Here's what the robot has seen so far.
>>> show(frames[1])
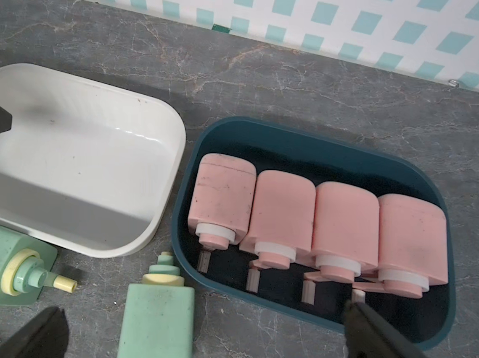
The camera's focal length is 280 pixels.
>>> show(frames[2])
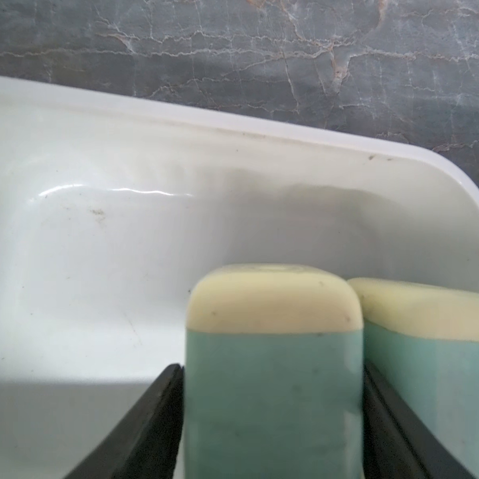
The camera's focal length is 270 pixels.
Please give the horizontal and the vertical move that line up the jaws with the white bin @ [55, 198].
Roughly 11.4 cm to the left and 3.9 cm up.
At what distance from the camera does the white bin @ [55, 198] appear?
Roughly 14.2 cm.
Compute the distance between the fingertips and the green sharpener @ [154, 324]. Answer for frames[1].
My estimate: 13.4 cm.
